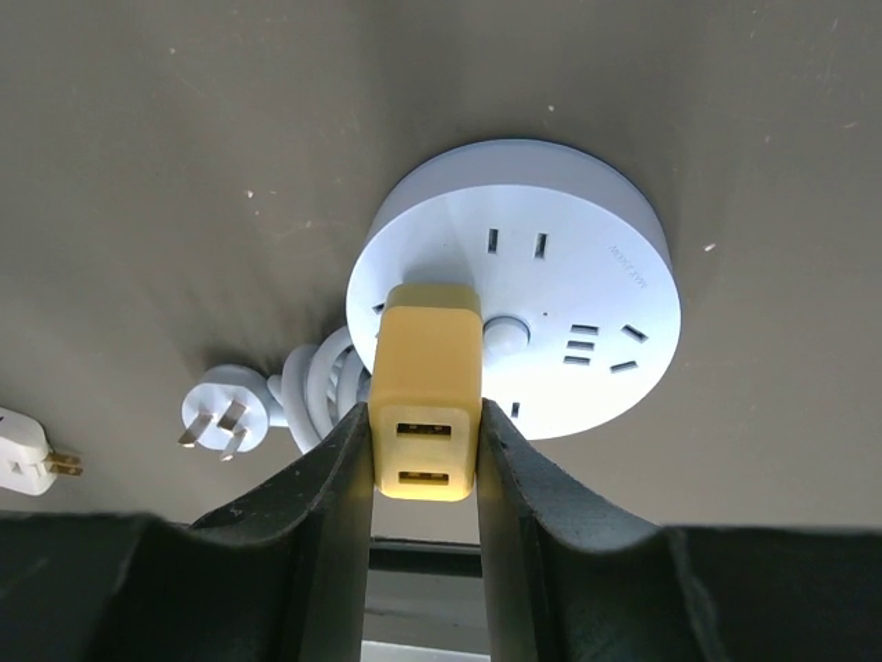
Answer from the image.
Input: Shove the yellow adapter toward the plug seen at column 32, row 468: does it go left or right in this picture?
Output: left
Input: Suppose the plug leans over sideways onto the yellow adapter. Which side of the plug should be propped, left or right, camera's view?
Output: right
